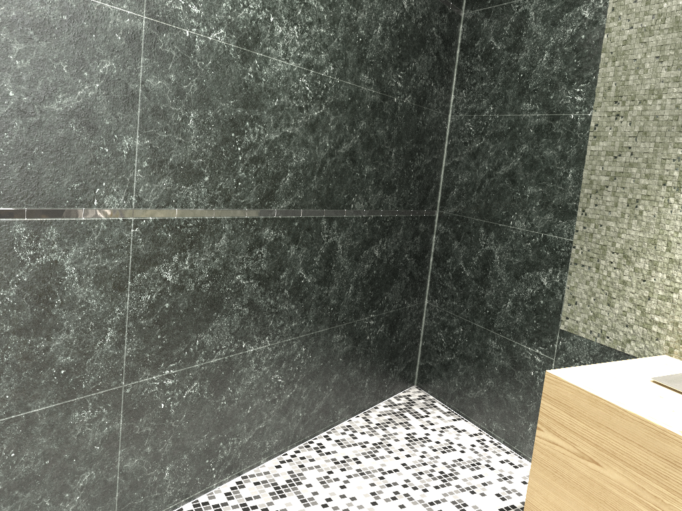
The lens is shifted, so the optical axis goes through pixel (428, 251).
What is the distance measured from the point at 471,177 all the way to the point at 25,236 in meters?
2.13

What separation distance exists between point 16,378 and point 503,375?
203 cm

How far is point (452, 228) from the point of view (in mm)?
3288

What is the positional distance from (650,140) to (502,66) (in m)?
1.01

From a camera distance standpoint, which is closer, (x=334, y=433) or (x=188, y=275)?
(x=188, y=275)

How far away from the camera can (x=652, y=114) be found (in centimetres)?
226

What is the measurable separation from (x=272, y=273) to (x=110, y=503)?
0.92 meters

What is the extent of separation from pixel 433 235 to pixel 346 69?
4.05ft

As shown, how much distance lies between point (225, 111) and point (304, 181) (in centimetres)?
48

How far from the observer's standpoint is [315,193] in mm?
2425

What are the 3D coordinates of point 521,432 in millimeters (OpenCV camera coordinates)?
(449, 875, 2799)

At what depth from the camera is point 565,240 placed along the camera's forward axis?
8.54 feet

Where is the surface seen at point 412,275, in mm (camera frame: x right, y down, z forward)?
(-89, 139, 3283)

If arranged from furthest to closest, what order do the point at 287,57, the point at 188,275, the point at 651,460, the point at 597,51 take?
the point at 597,51 > the point at 287,57 > the point at 188,275 > the point at 651,460

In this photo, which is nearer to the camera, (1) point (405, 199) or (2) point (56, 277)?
(2) point (56, 277)

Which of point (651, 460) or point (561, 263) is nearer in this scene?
point (651, 460)

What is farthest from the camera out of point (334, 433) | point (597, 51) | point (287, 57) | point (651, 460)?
point (334, 433)

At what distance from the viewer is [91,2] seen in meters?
1.51

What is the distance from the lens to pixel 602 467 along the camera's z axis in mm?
1635

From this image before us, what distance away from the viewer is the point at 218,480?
2.23 m

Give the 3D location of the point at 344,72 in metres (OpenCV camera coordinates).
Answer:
(-0.35, -0.76, 2.45)

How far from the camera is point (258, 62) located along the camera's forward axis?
204 cm

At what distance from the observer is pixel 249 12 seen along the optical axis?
1.96 meters
